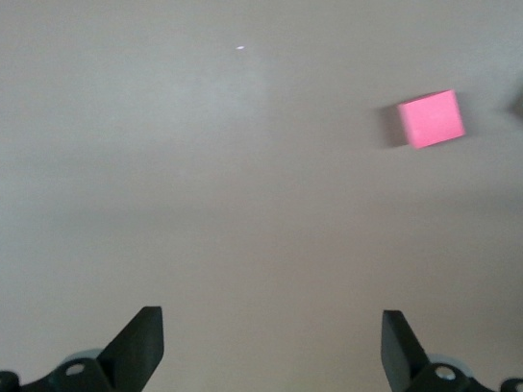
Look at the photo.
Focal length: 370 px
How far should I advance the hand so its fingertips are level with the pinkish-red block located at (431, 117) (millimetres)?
315 mm.
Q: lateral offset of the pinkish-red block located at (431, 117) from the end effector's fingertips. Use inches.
Right 7.1 in.
